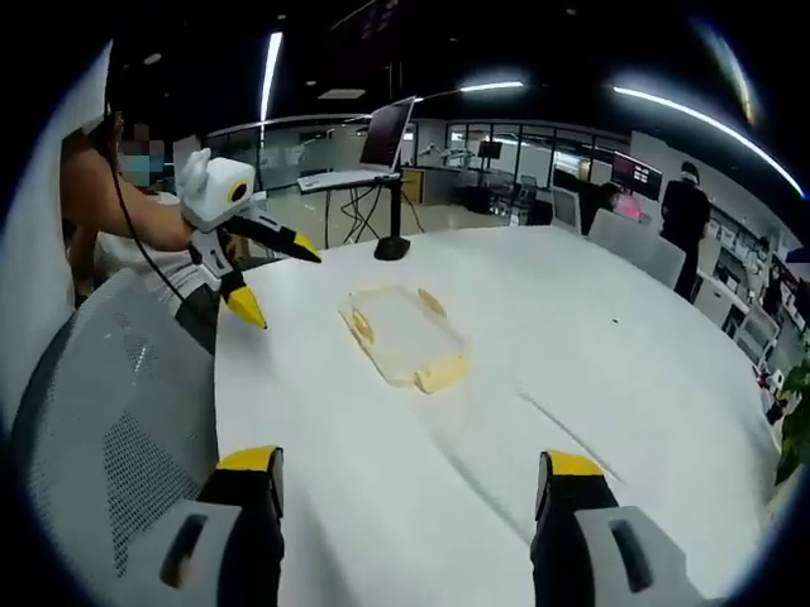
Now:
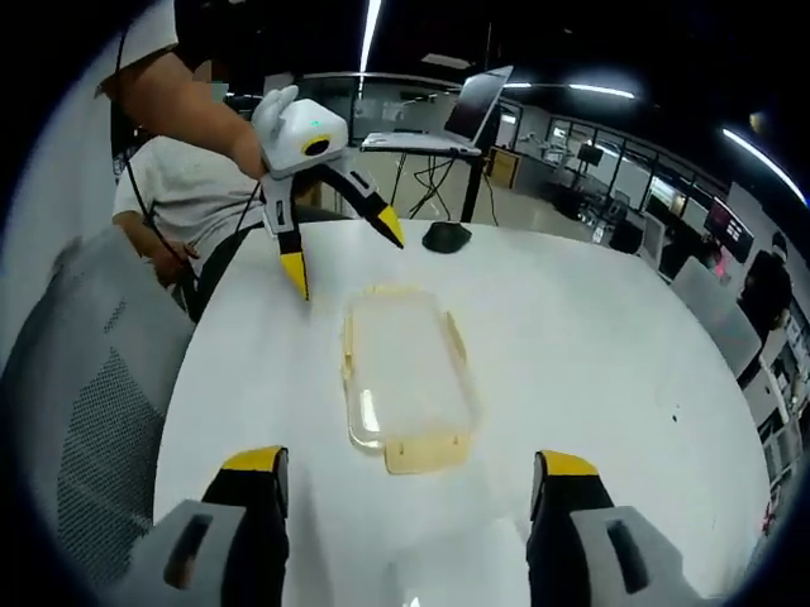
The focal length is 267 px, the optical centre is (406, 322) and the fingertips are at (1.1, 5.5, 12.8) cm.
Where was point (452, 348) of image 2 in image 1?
[430, 312]
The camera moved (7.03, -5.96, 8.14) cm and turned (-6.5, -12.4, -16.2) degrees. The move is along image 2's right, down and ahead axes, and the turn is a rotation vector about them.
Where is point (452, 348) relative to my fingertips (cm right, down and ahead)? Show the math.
Match in image 1: (430, 312)
Lens distortion: small
With the camera's turn undone = (430, 312) rotated by (6.5, 12.4, 16.2) degrees = (497, 297)
Disparity in y = 297 − 348 = -51 px
Pixels from centre = 297 − 322 = -25 px
Depth = (focal length × move down − pixels from centre × move ahead) / disparity = (267 × (-5.96) − (-25) × 8.14) / (-51) = (-1591.32 − (-203.5)) / (-51) = -1387.82 / (-51) = 27.2 cm
Right of the camera = (x − centre x) × depth / focal length = (452 − 406) × 27.2 / 267 = 4.7 cm
Down from the camera = (y − centre y) × depth / focal length = (348 − 322) × 27.2 / 267 = 2.6 cm
Offset = (right, down, depth) − fingertips = (4.7, 2.6, 27.2) − (1.1, 5.5, 12.8) = (3.6, -2.9, 14.4) cm
Is that point where the fingertips would close? no
